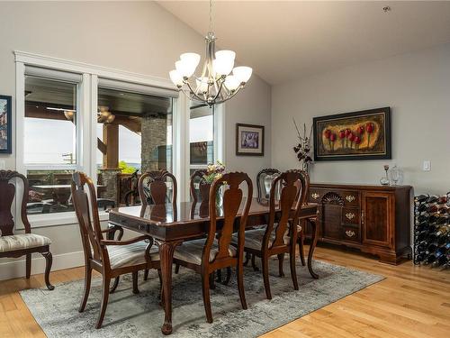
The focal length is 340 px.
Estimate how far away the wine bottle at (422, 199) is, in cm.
384.0
